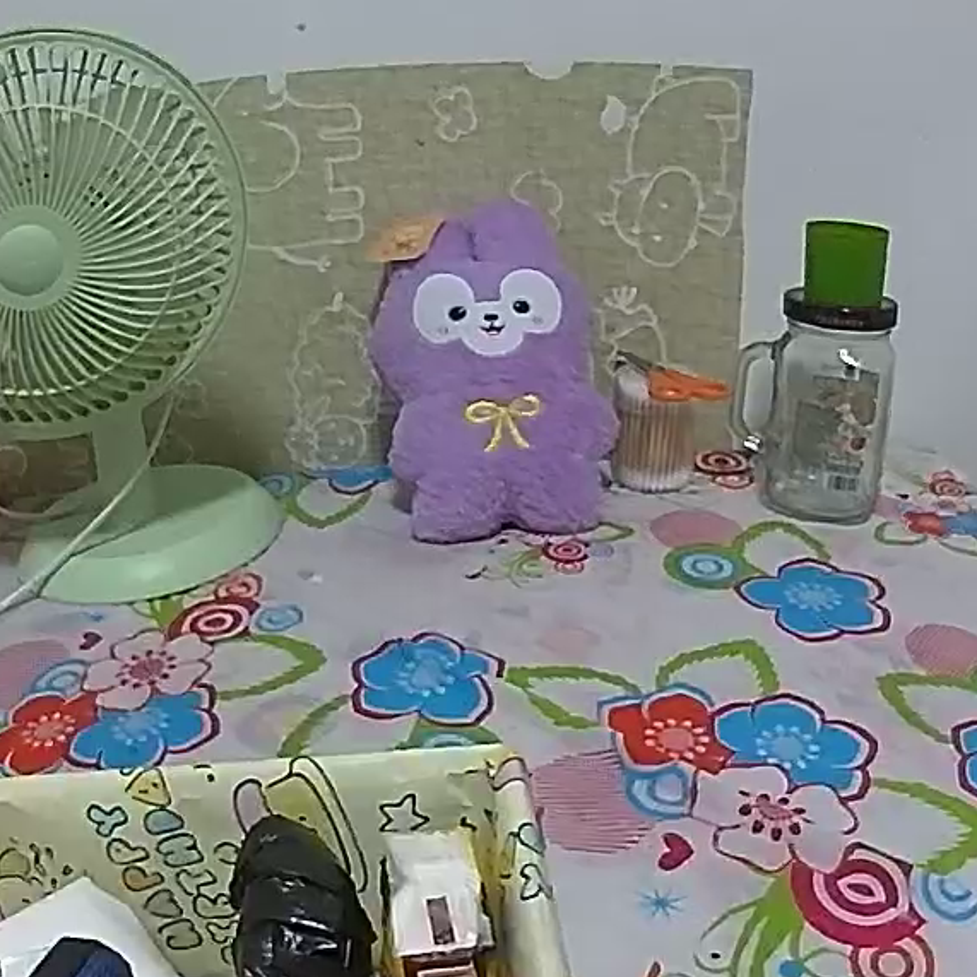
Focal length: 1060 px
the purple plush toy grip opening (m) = 0.12
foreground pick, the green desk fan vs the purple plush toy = green desk fan
